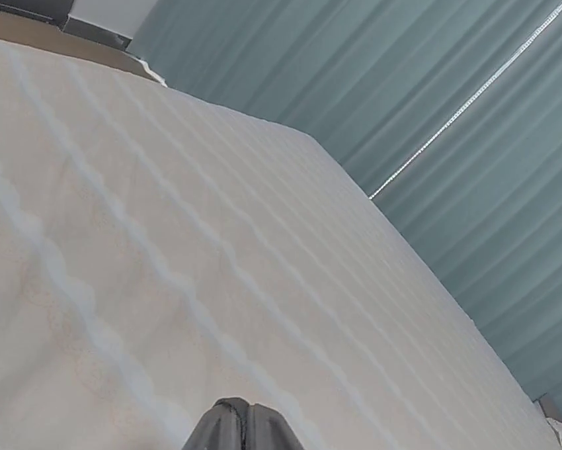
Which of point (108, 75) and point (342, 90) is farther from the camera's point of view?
point (342, 90)

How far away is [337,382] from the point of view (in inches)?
11.20

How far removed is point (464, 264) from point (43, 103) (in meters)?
1.55

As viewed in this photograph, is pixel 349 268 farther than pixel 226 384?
Yes

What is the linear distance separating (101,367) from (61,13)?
6.849 ft

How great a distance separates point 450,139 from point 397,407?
1310 mm

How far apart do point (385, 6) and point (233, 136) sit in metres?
1.28

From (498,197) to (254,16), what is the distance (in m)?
1.44

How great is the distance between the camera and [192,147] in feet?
1.36

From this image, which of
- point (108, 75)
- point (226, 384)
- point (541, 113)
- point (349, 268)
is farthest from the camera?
point (541, 113)

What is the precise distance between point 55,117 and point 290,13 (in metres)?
1.62

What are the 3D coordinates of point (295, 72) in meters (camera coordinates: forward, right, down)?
(1.581, 0.080, -0.730)

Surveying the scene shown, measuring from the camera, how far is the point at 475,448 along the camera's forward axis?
16.07 inches

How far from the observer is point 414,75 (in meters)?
1.38

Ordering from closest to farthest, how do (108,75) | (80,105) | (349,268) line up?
(80,105)
(108,75)
(349,268)

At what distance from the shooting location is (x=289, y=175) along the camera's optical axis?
653 millimetres

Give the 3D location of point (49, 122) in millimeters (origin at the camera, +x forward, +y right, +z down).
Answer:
(247, -195, -89)

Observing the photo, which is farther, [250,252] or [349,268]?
[349,268]

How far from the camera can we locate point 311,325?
1.050 feet

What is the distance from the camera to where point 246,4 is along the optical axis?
1.64 metres

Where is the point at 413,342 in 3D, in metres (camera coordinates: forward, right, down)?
(0.499, 0.206, 0.178)

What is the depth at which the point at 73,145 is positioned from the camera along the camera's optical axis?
253mm

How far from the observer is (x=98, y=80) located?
0.36 metres
